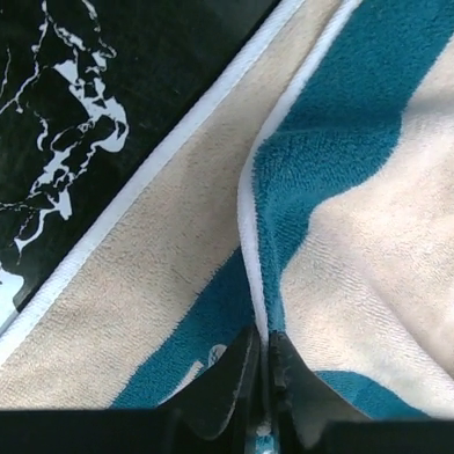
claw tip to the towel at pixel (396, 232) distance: 11.0 cm
